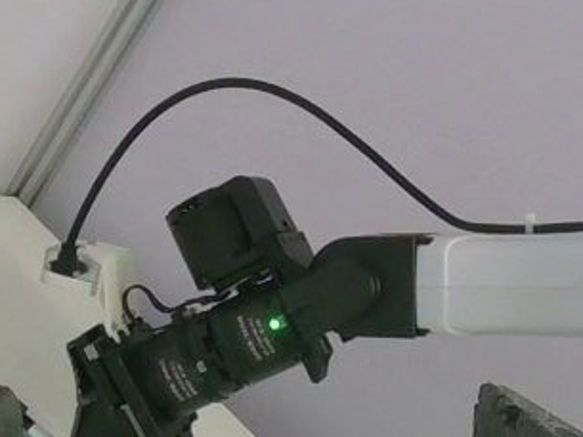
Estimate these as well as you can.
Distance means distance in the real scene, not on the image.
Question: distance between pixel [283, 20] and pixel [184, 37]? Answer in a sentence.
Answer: Pixel [184, 37] lies at a distance from pixel [283, 20] of about 11.7 centimeters.

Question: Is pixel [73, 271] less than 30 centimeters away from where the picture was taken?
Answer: nope

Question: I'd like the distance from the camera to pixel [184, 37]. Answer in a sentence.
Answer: From where the picture was taken, pixel [184, 37] is about 92.4 centimeters away.

